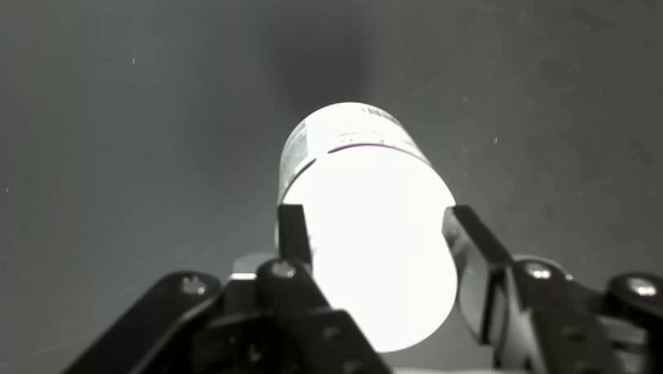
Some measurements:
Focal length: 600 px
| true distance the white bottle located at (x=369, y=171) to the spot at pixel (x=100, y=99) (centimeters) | 22.2 |
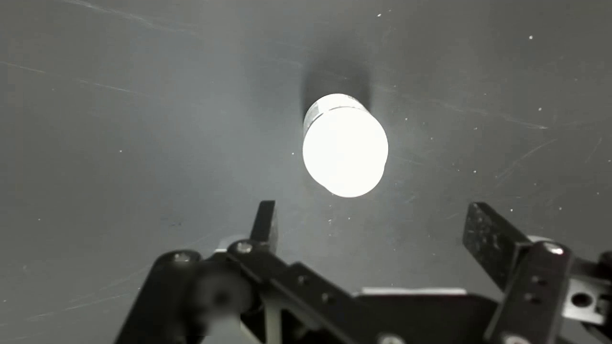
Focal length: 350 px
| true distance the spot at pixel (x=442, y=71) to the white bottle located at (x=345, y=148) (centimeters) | 12.8 |
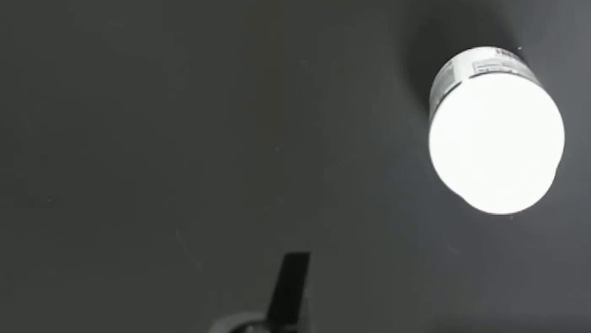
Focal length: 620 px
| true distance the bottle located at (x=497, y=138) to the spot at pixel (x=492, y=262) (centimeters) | 13.9 |
